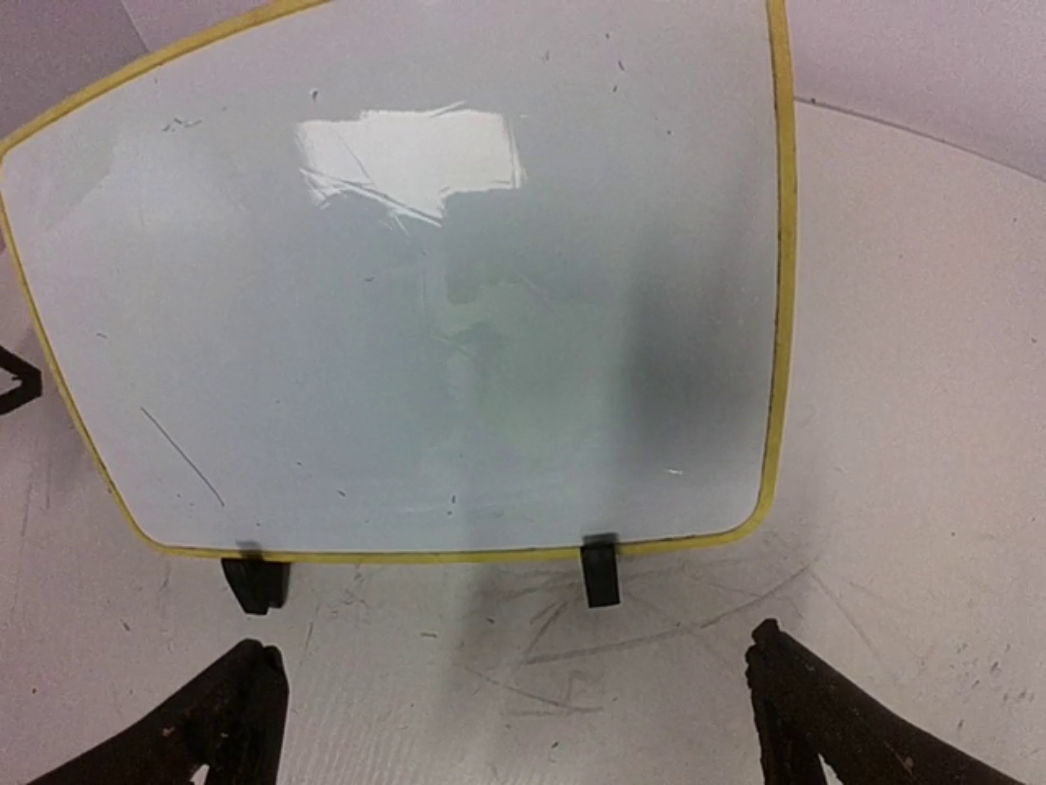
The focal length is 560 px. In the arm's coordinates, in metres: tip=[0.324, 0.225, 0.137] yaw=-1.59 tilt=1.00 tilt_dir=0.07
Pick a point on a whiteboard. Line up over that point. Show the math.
Whiteboard: pixel (427, 278)
Going straight down, the gripper lands at: (561, 685)
Error right in the image ≈ -0.031 m
Error up in the image ≈ 0.115 m
Image right, in the arm's axes = (cos(yaw), sin(yaw)) = (cos(-1.59), sin(-1.59)) = (-0.019, -1.000)
Image up, in the arm's axes = (-sin(yaw), cos(yaw)) = (1.000, -0.019)
Move = error right · image right + error up · image up = -0.031 · (-0.019, -1.000) + 0.115 · (1.000, -0.019) = (0.116, 0.029) m
Target = tip + move = (0.324, 0.225) + (0.116, 0.029) = (0.440, 0.254) m
Length of the move = √(0.116² + 0.029²) = 0.120 m
Lined up to begin with (within 0.02 m)? 0.120 ≥ 0.02, so no
